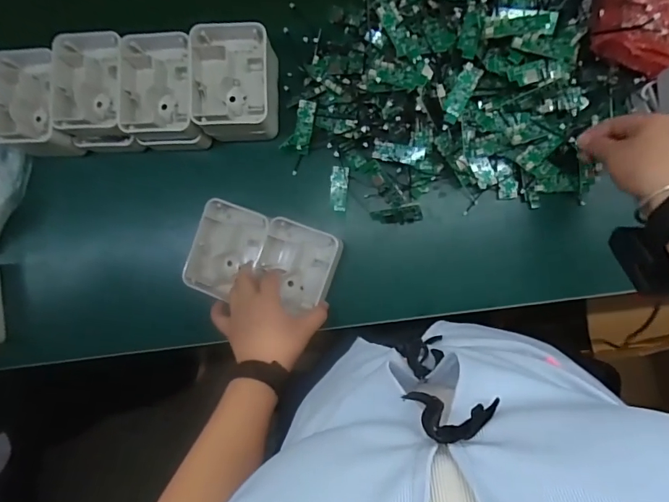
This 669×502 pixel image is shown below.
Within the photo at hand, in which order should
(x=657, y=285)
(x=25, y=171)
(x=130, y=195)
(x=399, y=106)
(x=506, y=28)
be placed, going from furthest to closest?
(x=130, y=195) → (x=25, y=171) → (x=399, y=106) → (x=506, y=28) → (x=657, y=285)

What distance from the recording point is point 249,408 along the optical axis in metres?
0.444

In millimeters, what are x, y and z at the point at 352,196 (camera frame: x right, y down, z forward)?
(25, -75, 599)

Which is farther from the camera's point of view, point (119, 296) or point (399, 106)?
point (119, 296)

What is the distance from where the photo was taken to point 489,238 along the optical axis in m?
0.673

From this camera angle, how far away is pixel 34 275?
683mm

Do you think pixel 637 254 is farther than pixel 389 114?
No

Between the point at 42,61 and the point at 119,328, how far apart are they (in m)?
0.483

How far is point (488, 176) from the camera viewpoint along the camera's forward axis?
55.1cm

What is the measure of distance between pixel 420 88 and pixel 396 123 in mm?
51

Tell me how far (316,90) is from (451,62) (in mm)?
174

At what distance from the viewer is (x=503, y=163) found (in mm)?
558

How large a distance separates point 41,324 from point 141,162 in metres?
0.313

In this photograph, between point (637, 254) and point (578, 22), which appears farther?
point (578, 22)

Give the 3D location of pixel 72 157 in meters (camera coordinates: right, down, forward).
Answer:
(-0.385, -0.137, 0.637)

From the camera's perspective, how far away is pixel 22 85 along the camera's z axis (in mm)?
581

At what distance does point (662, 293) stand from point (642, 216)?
7.1cm

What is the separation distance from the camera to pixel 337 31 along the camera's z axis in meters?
0.597

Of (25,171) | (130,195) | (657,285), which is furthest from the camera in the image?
(130,195)

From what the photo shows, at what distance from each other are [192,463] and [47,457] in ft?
3.715

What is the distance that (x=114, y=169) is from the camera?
2.303 feet

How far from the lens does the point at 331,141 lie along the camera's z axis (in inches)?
22.59

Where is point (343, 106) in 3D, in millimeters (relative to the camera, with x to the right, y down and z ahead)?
(12, -192, 574)
